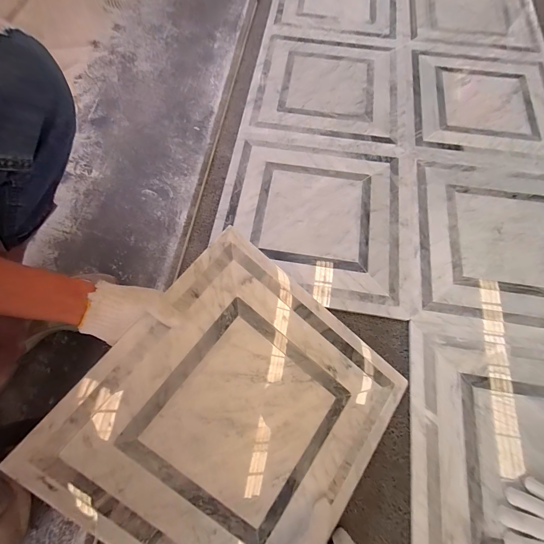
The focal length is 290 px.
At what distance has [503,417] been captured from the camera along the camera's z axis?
0.470 m

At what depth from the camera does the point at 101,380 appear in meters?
0.368

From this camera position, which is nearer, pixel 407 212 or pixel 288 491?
pixel 288 491

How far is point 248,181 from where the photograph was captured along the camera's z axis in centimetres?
64.9

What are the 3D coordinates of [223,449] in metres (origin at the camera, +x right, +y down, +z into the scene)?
(-0.065, 0.238, 0.389)

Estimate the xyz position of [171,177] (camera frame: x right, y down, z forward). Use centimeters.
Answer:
(-23.4, -22.0, 68.0)

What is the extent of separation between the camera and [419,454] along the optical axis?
0.458m

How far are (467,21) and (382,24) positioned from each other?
0.259 m

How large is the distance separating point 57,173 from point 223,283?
24.1 cm

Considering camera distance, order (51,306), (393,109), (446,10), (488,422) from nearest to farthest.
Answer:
(51,306) → (488,422) → (393,109) → (446,10)

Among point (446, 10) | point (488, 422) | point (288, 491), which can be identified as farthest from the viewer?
point (446, 10)

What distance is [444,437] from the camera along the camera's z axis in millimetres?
461

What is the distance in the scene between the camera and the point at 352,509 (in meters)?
0.439

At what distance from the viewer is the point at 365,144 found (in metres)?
0.694

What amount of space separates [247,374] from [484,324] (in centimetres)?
44.0

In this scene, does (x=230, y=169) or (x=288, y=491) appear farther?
(x=230, y=169)

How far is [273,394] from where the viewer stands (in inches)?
16.95

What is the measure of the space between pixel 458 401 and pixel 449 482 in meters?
0.119

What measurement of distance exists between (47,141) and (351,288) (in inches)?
19.22

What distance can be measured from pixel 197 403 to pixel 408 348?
37.4 cm

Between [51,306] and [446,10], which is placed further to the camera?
[446,10]

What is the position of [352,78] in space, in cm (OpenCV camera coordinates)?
(21.5, -52.0, 78.0)

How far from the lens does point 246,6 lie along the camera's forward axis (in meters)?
0.923
